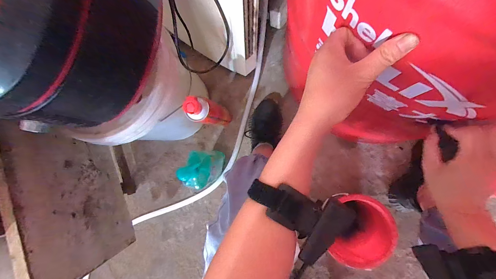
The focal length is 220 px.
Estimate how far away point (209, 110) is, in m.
0.584
